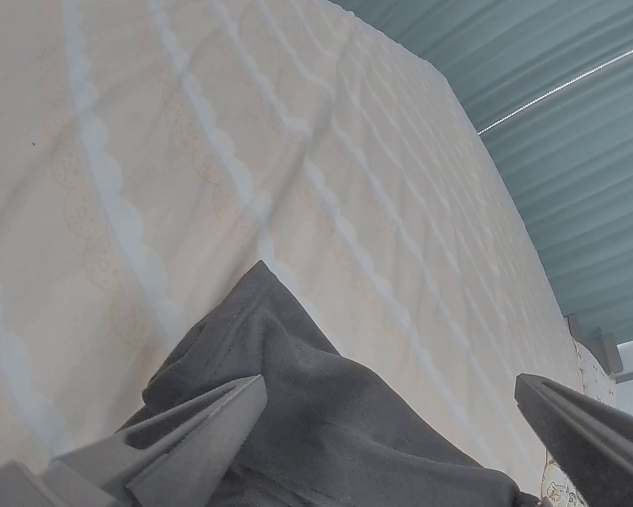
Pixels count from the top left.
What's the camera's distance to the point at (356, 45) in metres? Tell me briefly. It's about 0.418 m away.
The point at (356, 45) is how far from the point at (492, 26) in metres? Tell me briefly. Approximately 1.242 m.
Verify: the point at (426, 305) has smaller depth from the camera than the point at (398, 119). yes
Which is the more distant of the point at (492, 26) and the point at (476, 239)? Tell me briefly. The point at (492, 26), I'd say.
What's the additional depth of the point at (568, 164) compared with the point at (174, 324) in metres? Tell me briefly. Around 0.827 m, I think.
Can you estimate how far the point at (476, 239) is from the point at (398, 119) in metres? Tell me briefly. Straight line: 0.255 m.
